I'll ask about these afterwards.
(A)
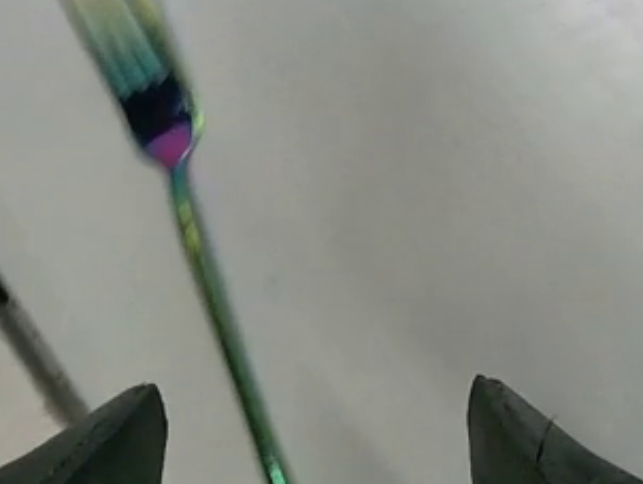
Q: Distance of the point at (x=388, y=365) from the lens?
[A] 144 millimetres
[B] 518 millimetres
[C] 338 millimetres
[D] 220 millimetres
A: D
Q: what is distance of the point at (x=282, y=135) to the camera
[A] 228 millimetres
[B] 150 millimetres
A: A
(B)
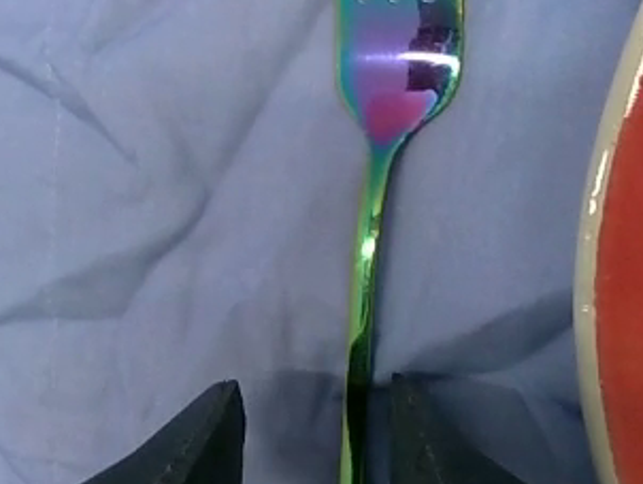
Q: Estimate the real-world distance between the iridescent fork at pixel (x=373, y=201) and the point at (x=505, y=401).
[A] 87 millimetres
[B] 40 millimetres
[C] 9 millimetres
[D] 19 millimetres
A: B
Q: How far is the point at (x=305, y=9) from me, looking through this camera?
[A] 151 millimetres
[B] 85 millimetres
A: A
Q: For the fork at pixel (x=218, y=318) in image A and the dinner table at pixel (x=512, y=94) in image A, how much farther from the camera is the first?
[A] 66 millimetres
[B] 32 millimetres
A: B
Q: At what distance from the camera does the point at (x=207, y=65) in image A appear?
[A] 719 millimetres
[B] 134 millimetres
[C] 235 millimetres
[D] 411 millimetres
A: C
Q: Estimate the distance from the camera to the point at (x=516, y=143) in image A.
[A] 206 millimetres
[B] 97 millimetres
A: A
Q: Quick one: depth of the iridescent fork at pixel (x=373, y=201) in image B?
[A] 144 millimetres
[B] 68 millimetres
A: A
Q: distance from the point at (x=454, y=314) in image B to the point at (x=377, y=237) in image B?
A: 19 millimetres
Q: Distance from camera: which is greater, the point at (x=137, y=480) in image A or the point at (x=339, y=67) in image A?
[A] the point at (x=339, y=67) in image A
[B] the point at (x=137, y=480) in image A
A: A
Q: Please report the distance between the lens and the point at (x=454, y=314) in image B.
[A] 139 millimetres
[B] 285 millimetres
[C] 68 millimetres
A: A
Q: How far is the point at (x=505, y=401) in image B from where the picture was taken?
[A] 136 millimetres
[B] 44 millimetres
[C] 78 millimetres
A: A
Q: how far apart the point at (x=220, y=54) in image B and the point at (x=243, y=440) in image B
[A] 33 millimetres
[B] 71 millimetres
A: B
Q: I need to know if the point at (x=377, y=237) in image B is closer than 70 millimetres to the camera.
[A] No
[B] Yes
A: A
